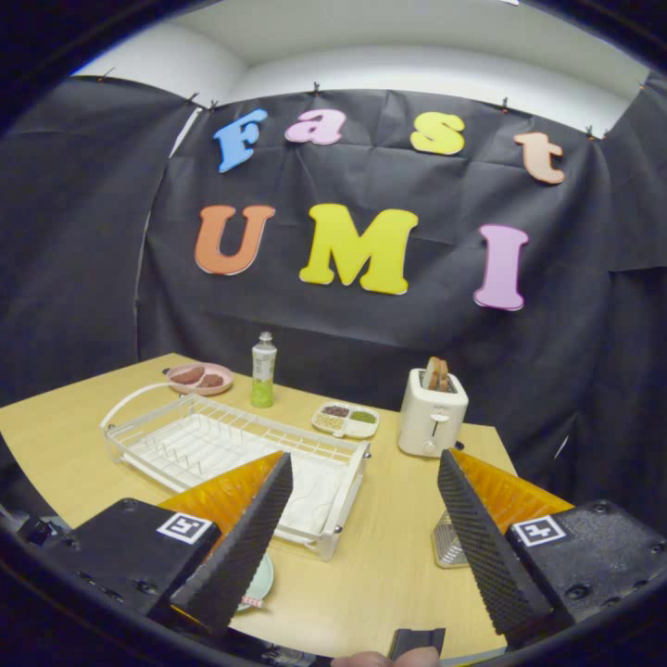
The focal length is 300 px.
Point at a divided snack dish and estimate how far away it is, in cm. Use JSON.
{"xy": [346, 420], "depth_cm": 70.3}
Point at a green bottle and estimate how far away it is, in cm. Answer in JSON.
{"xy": [261, 373], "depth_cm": 68.7}
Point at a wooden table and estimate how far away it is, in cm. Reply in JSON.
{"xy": [381, 555], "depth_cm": 30.1}
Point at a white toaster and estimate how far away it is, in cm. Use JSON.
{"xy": [430, 415], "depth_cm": 58.2}
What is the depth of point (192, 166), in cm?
77.5
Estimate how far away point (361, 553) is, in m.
0.30
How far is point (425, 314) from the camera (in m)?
0.88
